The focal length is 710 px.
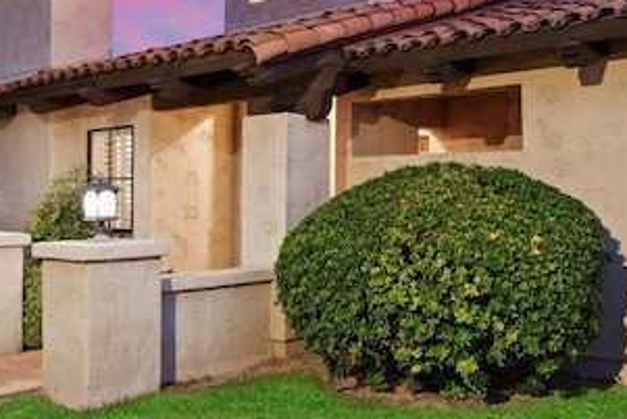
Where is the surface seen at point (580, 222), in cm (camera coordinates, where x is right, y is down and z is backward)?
(237, 11, -617)

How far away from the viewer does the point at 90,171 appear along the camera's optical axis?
12.3 meters

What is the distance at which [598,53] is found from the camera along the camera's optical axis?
22.6ft

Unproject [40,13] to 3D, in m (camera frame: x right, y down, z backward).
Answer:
(-5.61, -4.05, -14.95)

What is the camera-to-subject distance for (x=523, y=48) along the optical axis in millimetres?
6974

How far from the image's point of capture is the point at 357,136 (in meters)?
9.09

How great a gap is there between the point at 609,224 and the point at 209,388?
169 inches

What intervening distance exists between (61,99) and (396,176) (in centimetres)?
772

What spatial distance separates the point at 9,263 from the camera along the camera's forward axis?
29.6 feet

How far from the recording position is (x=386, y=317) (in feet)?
20.1

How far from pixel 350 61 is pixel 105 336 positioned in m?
4.07

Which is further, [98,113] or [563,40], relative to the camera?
[98,113]

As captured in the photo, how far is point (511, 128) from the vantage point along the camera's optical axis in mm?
11647

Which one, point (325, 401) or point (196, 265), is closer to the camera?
point (325, 401)

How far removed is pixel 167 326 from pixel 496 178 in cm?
359

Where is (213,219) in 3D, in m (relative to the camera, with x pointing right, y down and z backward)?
(-1.62, 0.17, -11.75)

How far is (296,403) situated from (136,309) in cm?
172

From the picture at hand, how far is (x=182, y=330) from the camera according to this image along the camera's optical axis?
7.42 m

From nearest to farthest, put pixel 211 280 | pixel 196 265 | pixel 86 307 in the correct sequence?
pixel 86 307 → pixel 211 280 → pixel 196 265

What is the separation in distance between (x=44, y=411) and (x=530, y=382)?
4.28m

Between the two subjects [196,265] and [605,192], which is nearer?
[605,192]

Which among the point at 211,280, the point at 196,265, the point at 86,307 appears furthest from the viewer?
the point at 196,265

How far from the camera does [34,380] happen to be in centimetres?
758
